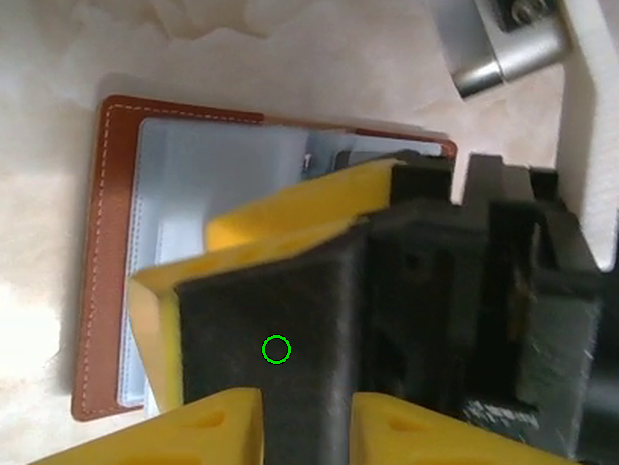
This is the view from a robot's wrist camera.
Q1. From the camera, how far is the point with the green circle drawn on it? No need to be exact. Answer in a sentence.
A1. The camera's distance to the point with the green circle drawn on it comes out to 11cm.

